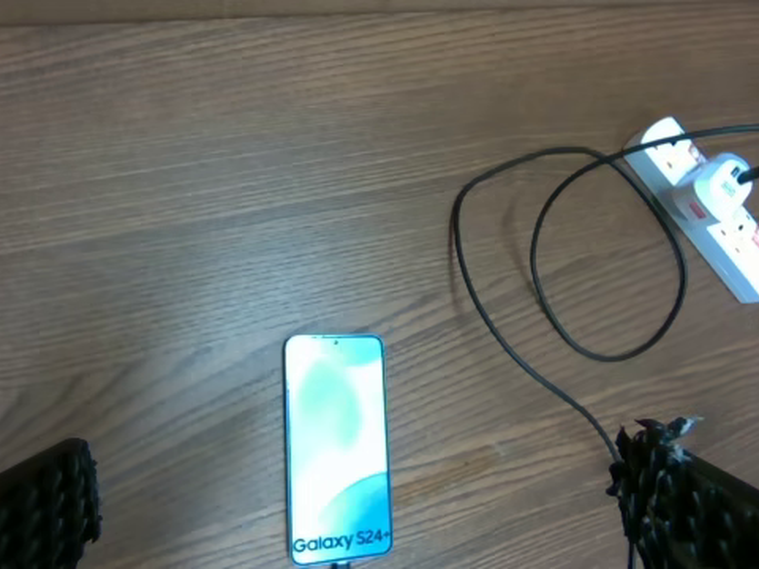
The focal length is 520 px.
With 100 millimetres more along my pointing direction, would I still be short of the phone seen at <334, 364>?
yes
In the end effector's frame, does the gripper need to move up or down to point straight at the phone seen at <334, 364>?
down
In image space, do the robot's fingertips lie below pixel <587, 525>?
no
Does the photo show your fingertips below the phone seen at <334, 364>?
yes
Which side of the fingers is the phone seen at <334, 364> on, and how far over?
left 7 millimetres
